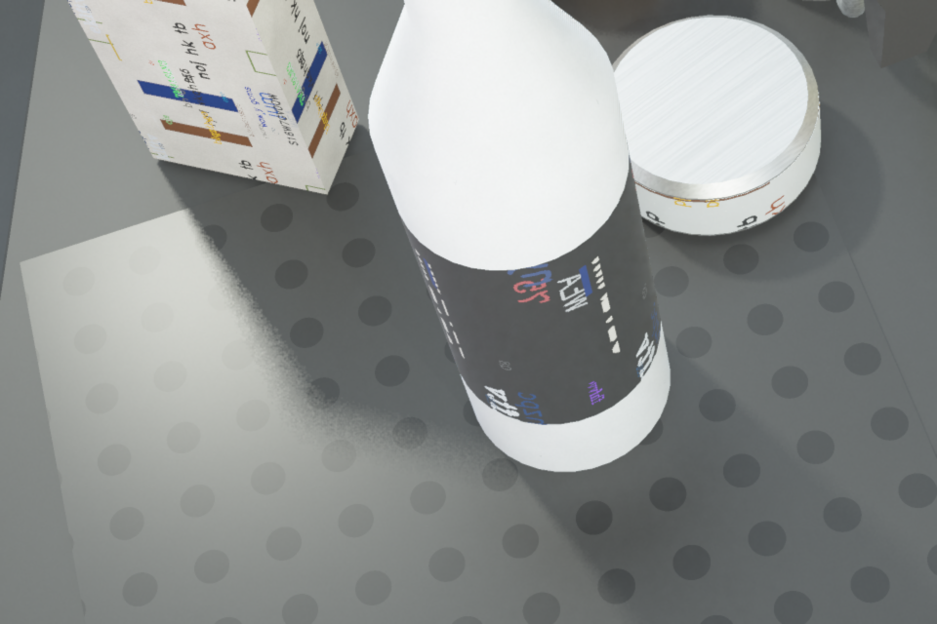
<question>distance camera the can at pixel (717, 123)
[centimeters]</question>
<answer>80.2 centimetres</answer>
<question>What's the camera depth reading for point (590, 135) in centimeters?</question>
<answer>62.1 centimetres</answer>
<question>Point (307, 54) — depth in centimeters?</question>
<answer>81.0 centimetres</answer>
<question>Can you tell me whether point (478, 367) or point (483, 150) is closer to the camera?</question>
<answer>point (483, 150)</answer>
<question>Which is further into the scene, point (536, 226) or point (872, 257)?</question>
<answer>point (872, 257)</answer>
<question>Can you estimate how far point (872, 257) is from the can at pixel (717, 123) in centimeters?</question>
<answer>7.8 centimetres</answer>
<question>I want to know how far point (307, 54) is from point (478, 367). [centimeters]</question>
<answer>15.9 centimetres</answer>
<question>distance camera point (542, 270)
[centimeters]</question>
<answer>65.5 centimetres</answer>
